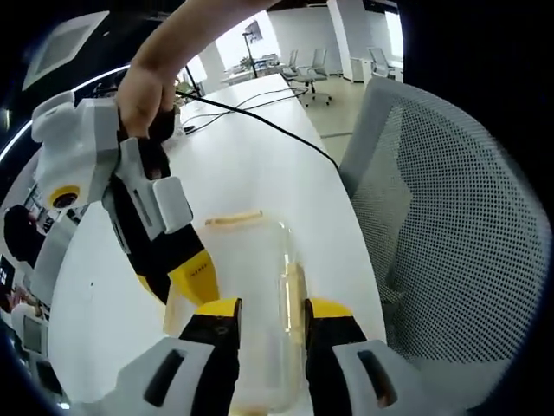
Operator: Report the depth value at the surface at (312, 185). In inches, please.
Robot: 11in
Operator: Give the depth of the white table at (259, 165) relative to the camera. In inches, please.
Robot: 14in
Operator: Depth comparison between the surface at (281, 349) and the surface at (248, 190): which is farther?
Robot: the surface at (248, 190)
